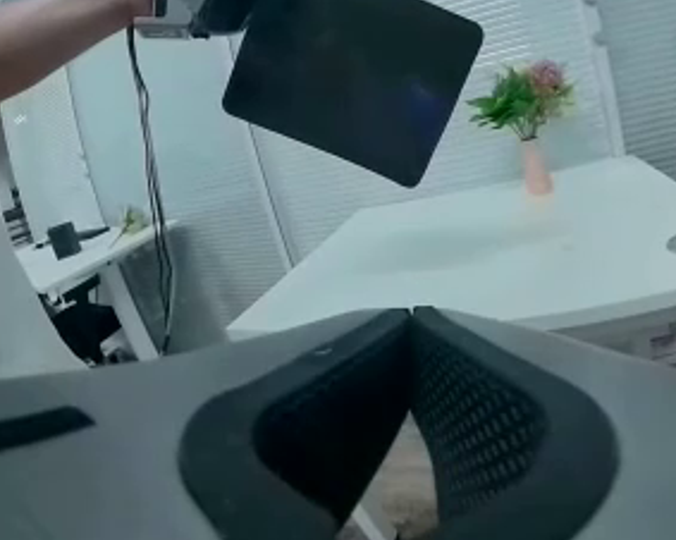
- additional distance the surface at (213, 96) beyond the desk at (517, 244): 0.62 m.
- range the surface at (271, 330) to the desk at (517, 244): 0.43 m.
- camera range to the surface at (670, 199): 0.47 m.
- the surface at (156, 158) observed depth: 1.45 m.
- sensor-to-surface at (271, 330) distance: 0.62 m.
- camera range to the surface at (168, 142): 1.38 m.
